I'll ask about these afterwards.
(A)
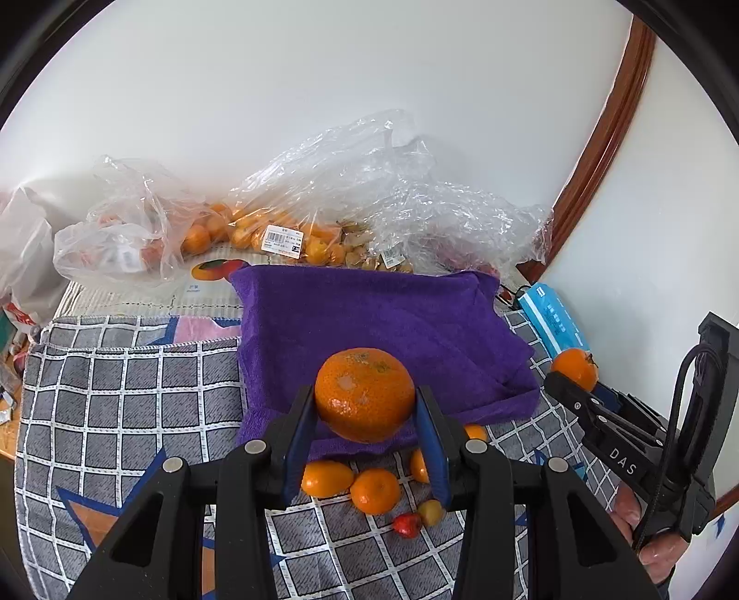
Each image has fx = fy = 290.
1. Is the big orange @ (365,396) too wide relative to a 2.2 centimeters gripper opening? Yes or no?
Yes.
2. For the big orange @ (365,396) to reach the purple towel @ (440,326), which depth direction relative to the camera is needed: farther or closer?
Farther.
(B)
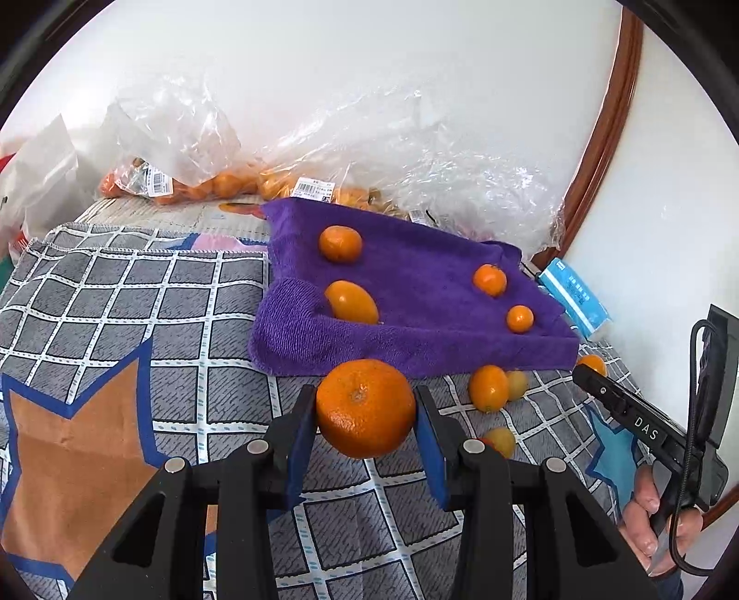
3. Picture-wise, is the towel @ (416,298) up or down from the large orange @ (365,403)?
Up.
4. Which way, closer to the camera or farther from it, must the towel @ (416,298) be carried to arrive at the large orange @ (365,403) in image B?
Closer.
